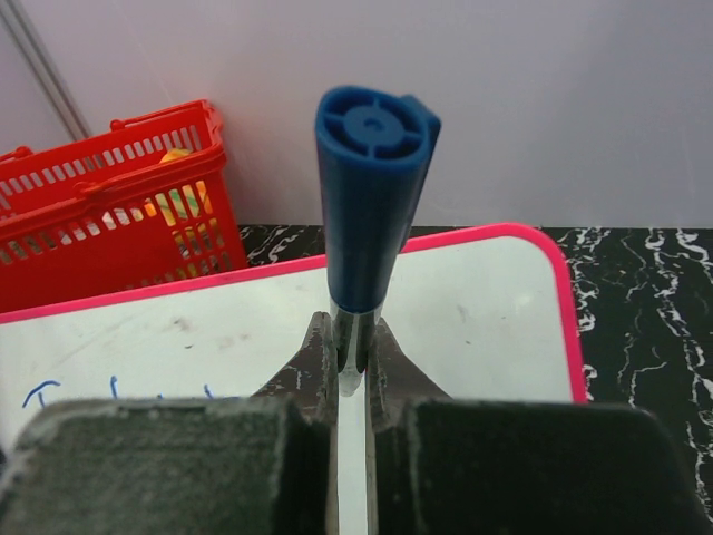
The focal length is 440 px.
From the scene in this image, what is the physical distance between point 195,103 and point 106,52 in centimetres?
18.1

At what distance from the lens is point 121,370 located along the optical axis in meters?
0.242

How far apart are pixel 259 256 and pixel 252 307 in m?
0.543

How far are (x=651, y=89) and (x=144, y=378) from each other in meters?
0.606

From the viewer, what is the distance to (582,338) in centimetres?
48.0

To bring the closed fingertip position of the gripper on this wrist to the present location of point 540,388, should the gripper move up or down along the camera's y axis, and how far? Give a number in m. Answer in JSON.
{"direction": "down", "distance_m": 0.032}

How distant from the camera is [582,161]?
1.934 ft

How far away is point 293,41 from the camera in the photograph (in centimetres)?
61.5

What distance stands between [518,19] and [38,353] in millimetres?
574

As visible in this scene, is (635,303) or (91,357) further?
(635,303)

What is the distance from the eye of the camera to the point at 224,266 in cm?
57.7

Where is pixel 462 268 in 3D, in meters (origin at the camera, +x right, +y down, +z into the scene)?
(0.047, -0.002, 0.203)

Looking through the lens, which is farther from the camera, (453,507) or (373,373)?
(373,373)

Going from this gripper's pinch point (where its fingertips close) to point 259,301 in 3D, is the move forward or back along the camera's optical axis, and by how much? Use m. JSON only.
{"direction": "forward", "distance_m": 0.074}

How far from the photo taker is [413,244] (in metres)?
0.209

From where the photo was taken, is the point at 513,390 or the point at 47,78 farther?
the point at 47,78

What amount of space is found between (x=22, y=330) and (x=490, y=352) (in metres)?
0.263

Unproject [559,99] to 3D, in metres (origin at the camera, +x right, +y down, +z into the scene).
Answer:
(0.253, -0.220, 0.552)

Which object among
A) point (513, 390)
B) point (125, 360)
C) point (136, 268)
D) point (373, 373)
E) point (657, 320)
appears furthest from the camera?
point (136, 268)

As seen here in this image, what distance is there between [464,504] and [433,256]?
0.589 feet

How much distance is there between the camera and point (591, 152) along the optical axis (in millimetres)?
579

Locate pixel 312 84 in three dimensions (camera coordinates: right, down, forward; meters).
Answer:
(-0.072, -0.279, 0.645)

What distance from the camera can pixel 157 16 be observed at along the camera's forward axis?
0.657 m

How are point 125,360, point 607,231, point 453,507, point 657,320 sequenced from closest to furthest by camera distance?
point 453,507 → point 125,360 → point 657,320 → point 607,231

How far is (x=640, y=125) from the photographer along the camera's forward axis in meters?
0.539

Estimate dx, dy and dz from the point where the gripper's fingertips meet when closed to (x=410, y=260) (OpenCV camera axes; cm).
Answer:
(2.6, -2.5, 6.1)

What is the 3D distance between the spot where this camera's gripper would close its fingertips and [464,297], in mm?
74
